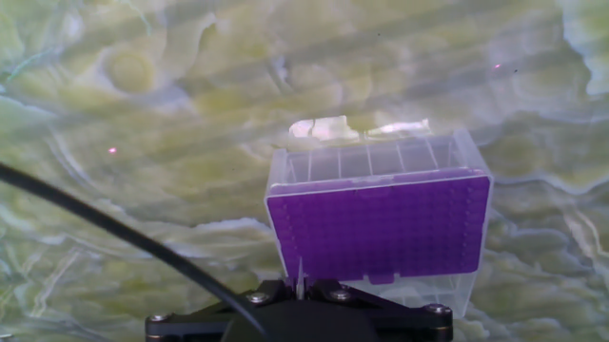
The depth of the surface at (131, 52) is 23 cm.
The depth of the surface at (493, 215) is 30 cm.
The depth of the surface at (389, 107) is 25 cm.
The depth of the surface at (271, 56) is 23 cm.
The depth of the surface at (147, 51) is 23 cm.
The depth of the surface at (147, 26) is 22 cm.
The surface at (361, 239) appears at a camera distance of 25 cm.
